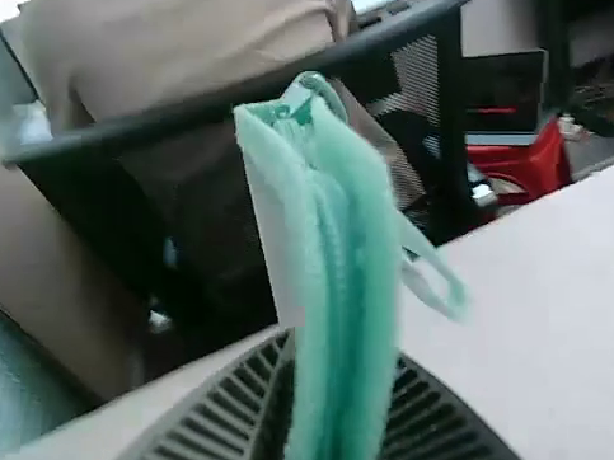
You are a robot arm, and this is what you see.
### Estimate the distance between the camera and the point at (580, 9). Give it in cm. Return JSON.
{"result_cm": 202.6}

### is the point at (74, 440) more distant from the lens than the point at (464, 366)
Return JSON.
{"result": true}

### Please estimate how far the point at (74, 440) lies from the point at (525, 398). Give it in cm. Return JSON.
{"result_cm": 35.5}

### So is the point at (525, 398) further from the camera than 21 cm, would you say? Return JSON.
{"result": true}

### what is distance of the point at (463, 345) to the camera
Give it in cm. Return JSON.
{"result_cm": 39.7}

